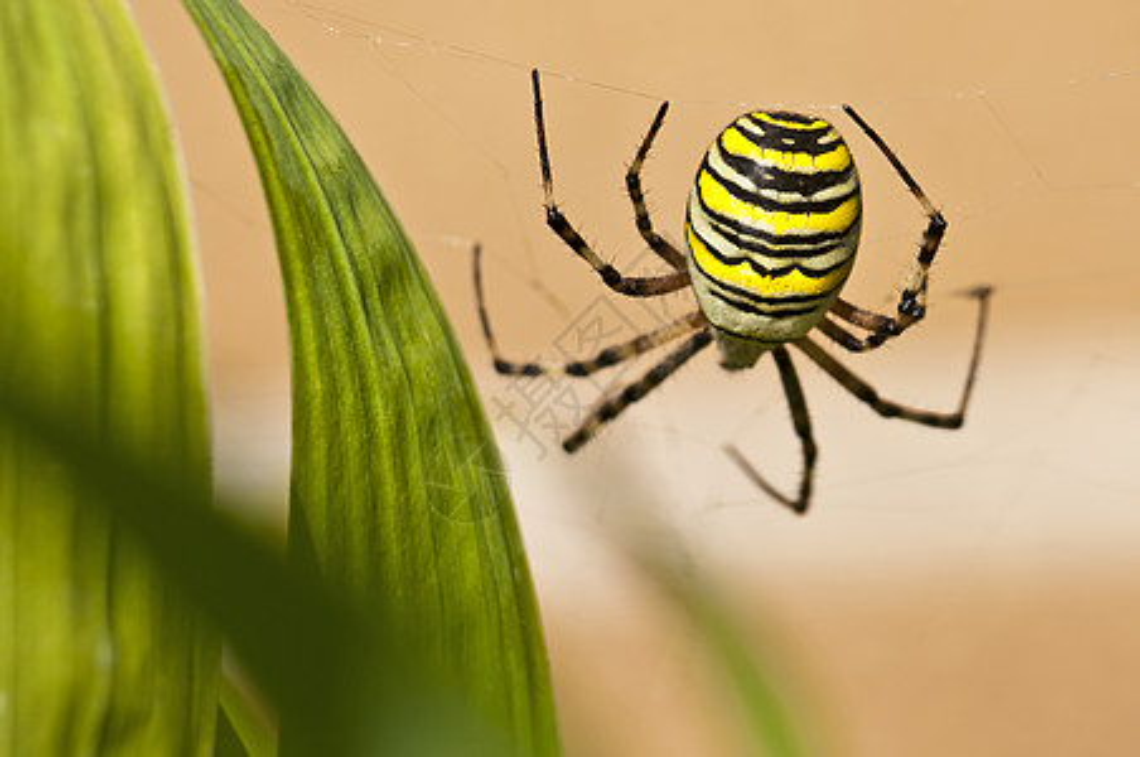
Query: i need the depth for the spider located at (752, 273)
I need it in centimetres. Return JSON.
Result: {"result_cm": 14.1}
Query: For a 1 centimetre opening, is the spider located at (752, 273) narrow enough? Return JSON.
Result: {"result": false}
